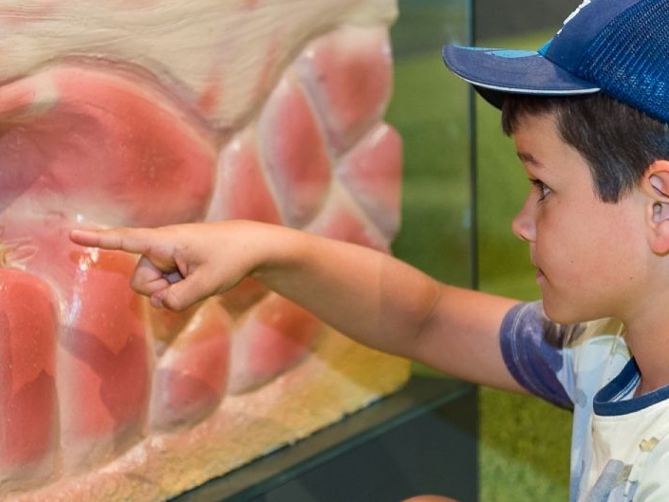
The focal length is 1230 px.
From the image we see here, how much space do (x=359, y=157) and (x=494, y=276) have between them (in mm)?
315

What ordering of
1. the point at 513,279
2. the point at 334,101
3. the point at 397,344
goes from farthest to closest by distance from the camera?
the point at 513,279, the point at 334,101, the point at 397,344

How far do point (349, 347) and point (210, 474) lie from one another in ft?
0.90

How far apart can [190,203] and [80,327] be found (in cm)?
18

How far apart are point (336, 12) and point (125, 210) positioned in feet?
1.25

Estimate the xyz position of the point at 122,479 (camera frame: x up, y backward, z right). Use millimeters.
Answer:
(-210, -1122, -194)

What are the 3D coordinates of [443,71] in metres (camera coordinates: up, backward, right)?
(0.23, -1.56, 0.14)

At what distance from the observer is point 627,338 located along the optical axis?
36.0 inches

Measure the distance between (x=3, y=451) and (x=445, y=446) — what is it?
0.64 metres

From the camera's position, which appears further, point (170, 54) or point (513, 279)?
point (513, 279)

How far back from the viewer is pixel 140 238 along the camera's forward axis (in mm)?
945

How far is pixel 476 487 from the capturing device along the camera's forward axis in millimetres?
1559

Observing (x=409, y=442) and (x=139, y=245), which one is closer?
(x=139, y=245)

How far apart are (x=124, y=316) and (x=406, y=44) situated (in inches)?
22.5

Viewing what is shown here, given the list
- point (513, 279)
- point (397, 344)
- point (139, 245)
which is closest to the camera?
point (139, 245)

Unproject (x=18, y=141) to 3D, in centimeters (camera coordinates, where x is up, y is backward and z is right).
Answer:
(10, -107, -28)

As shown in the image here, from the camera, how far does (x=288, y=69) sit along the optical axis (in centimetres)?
132

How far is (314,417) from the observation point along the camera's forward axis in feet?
4.49

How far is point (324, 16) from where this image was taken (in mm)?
1346

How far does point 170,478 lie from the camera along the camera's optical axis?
1172mm

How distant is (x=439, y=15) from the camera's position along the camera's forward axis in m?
1.54

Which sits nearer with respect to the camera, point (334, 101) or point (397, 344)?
point (397, 344)

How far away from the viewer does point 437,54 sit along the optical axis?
5.10 feet
